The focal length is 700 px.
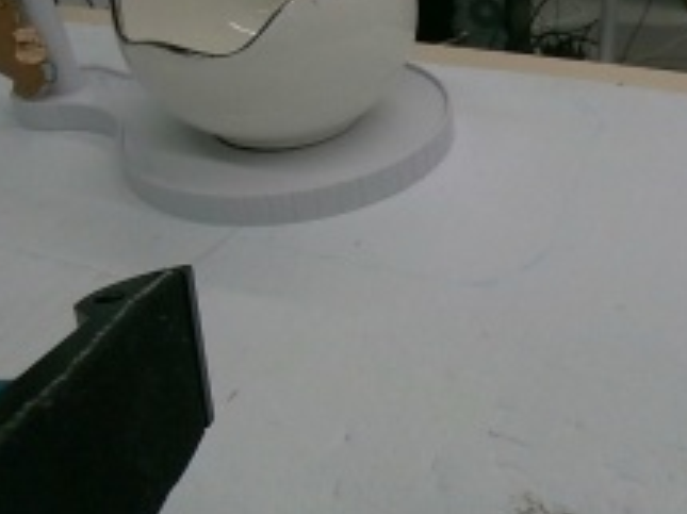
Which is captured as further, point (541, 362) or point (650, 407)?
point (541, 362)

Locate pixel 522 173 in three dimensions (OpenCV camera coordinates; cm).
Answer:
(8.4, -3.9, 31.8)

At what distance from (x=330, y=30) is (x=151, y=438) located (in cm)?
22.8

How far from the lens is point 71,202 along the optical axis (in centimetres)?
34.6

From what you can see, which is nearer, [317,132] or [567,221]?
[567,221]

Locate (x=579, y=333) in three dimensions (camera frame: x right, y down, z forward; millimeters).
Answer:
(82, 27, 231)

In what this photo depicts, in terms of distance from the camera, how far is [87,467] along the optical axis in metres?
0.071

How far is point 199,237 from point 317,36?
0.098 m

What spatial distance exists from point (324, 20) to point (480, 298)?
0.410ft

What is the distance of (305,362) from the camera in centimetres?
24.0

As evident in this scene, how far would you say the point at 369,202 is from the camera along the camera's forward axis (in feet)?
1.023

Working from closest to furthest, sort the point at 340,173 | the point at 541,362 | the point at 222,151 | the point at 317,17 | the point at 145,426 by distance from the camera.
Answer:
the point at 145,426
the point at 541,362
the point at 317,17
the point at 340,173
the point at 222,151

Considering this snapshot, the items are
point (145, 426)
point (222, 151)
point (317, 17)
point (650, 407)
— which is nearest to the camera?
point (145, 426)

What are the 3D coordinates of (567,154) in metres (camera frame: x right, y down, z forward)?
(0.109, -0.050, 0.327)

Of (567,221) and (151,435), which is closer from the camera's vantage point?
(151,435)

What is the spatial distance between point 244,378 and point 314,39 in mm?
135

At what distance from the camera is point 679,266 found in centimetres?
25.1

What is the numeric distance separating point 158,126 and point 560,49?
74.48 inches

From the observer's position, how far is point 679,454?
0.187 meters

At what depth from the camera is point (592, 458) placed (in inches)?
7.50

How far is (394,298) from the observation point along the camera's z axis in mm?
259

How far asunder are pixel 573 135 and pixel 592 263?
107 mm

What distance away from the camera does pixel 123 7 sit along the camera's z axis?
326 mm
